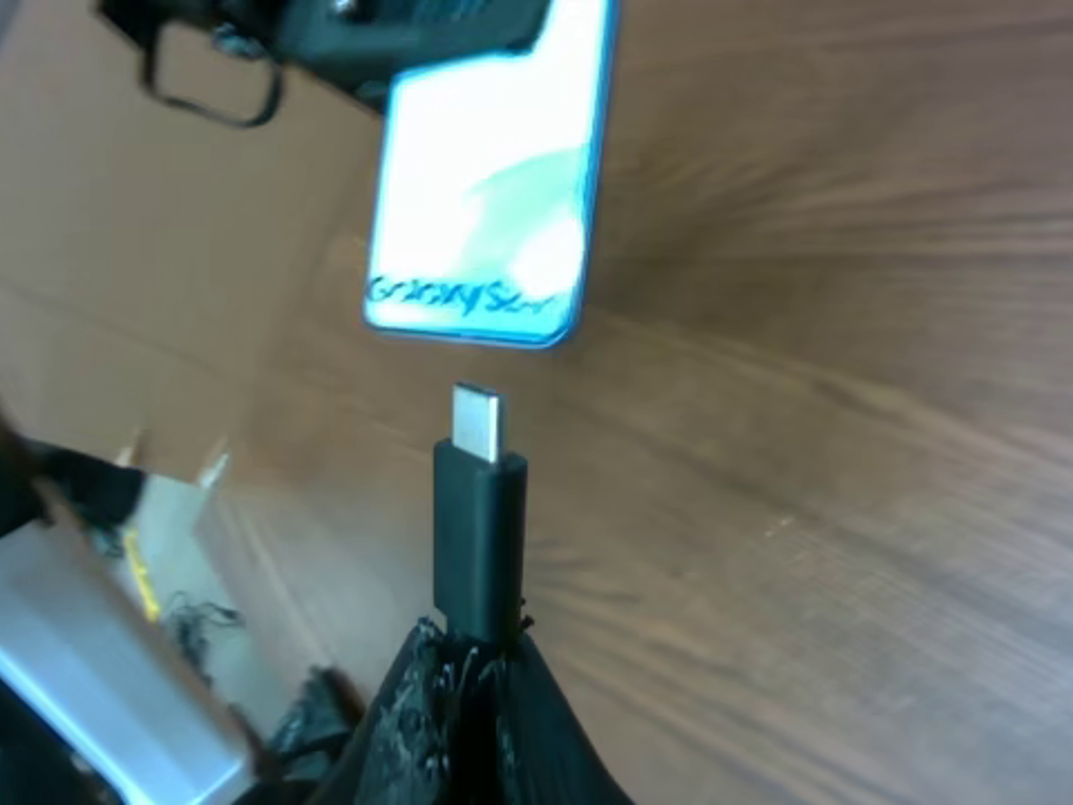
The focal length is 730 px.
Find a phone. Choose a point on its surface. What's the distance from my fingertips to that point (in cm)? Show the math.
Where the fingertips would meet: pixel (488, 666), depth ≈ 9.5 cm
Phone: pixel (483, 222), depth ≈ 21.3 cm
Forward = object depth - fingertip depth = 21.3 - 9.5 = 11.8 cm
Right of the fingertips ≈ -0.1 cm
Down from the fingertips ≈ -8.7 cm
Straight-line distance = sqrt(forward^2 + right^2 + down^2) = sqrt(11.8^2 + (-0.1)^2 + (-8.7)^2) = 14.7 cm
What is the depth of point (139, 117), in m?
0.766
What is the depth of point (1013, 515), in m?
0.311
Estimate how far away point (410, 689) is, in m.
0.073
